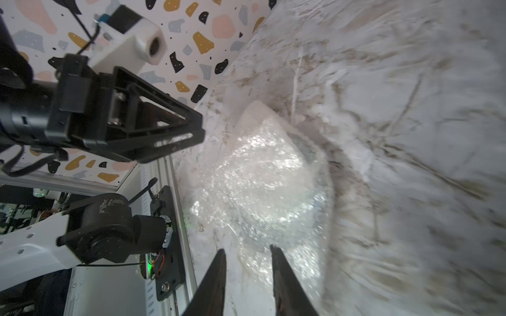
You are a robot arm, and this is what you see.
the bubble wrap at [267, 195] from gripper fingertips: 12.1 cm.
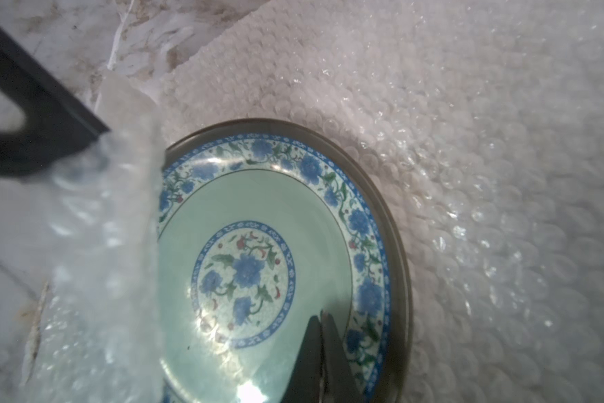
the round plate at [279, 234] from gripper fingertips: 4.3 cm.
